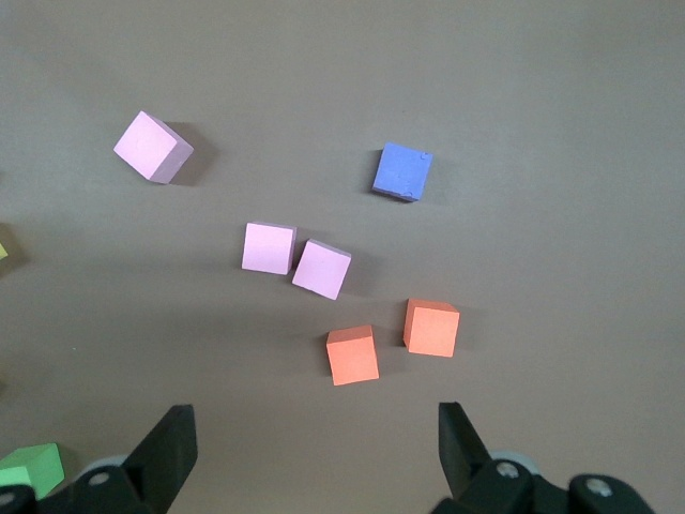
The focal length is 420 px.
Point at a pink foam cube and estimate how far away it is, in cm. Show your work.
Pixel: (270, 243)
Endpoints: (244, 244), (292, 251)
Apparent size = √((292 - 244)² + (251 - 244)²) = 49 px
True size ≈ 6.3 cm
Depth = focal length × true size / apparent size = 420 × 6.3 / 49 = 54.0 cm
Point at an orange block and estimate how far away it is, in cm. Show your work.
Pixel: (350, 347)
Endpoints: (347, 329), (356, 381)
Apparent size = √((356 - 347)² + (381 - 329)²) = 53 px
True size ≈ 7.0 cm
Depth = focal length × true size / apparent size = 420 × 7.0 / 53 = 55.5 cm
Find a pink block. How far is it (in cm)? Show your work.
Pixel: (151, 147)
Endpoints: (137, 170), (169, 127)
Apparent size = √((169 - 137)² + (170 - 127)²) = 54 px
True size ≈ 6.9 cm
Depth = focal length × true size / apparent size = 420 × 6.9 / 54 = 53.7 cm
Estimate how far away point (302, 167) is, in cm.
58.1
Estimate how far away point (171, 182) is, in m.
0.586
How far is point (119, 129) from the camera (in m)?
0.579
